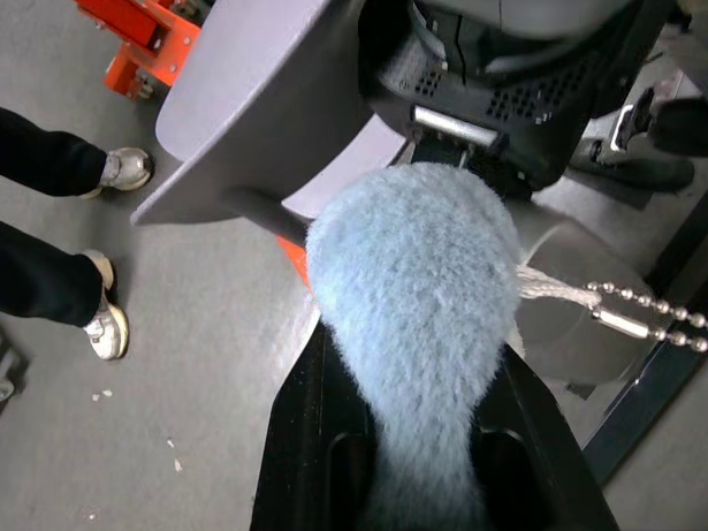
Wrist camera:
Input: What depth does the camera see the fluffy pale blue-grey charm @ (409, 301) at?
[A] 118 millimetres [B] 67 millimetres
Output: B
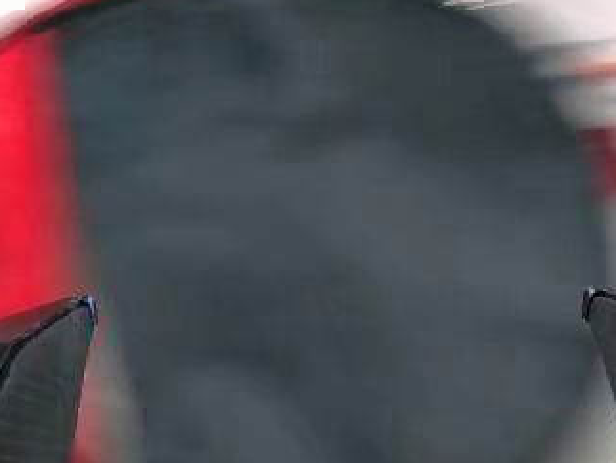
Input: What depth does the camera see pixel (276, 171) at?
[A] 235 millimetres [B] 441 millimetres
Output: A
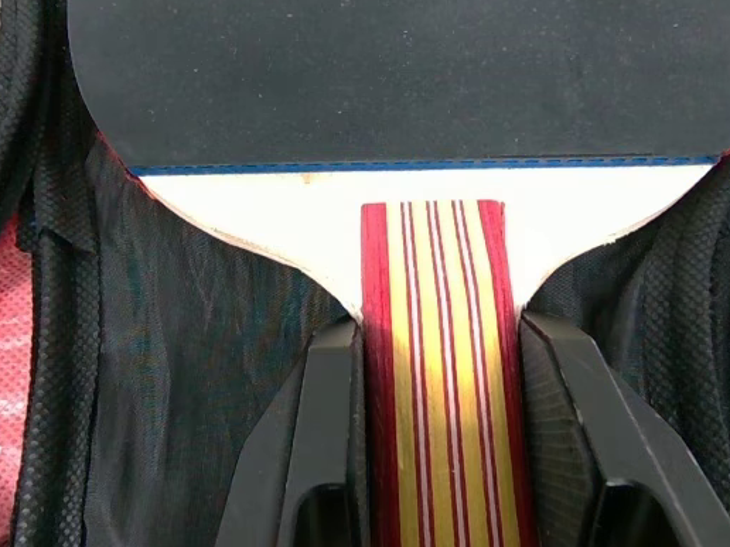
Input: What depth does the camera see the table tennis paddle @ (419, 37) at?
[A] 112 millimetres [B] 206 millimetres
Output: A
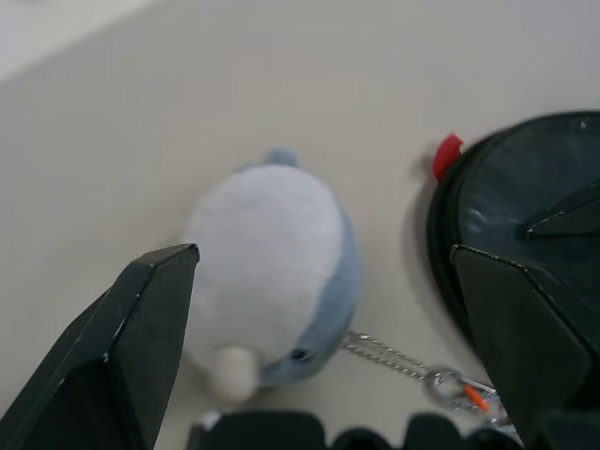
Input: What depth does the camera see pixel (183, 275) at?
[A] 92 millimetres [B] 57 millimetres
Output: A
